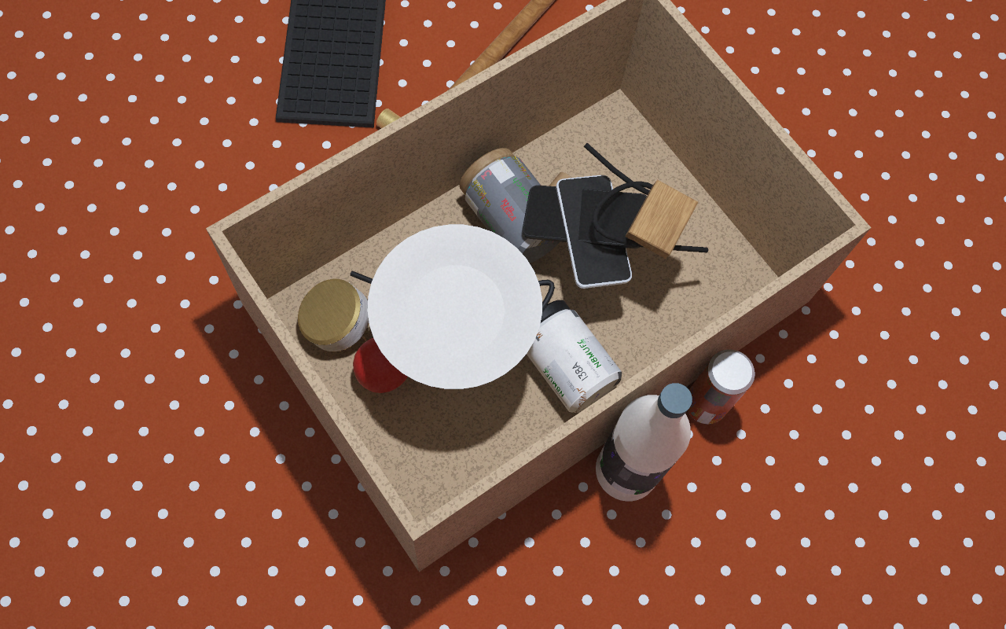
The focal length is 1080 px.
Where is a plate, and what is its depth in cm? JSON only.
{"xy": [454, 307], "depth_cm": 121.3}
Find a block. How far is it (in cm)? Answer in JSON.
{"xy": [662, 218], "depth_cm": 123.9}
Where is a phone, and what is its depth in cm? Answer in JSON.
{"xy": [609, 218], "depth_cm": 129.1}
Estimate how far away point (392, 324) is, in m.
1.197
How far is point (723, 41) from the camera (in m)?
1.530
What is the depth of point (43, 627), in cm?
120.5
